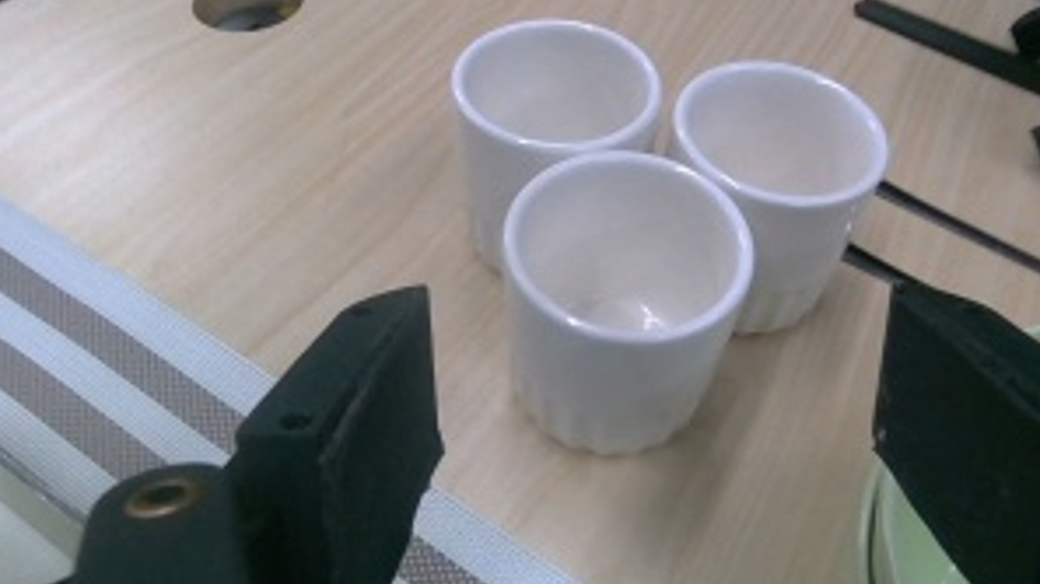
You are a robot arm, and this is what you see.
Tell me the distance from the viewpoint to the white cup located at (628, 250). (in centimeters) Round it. 23 cm
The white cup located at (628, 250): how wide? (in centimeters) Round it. 6 cm
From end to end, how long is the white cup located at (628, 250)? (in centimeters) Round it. 8 cm
